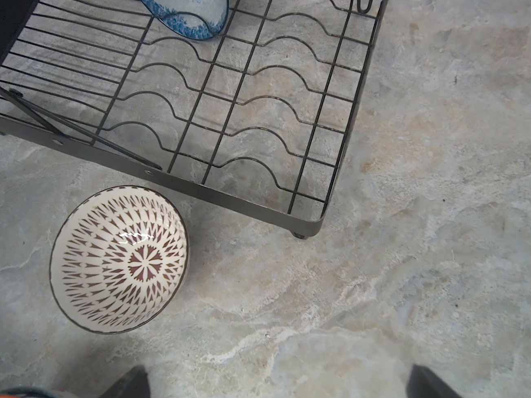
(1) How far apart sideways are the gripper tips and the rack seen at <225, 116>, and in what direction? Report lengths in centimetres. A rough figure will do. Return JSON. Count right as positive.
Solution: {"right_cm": -6}
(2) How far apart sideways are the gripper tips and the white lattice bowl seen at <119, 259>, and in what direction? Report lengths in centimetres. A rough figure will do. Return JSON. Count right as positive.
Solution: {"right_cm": -15}
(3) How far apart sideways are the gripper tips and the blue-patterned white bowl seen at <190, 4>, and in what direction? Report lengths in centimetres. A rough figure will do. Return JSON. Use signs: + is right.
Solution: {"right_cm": -10}
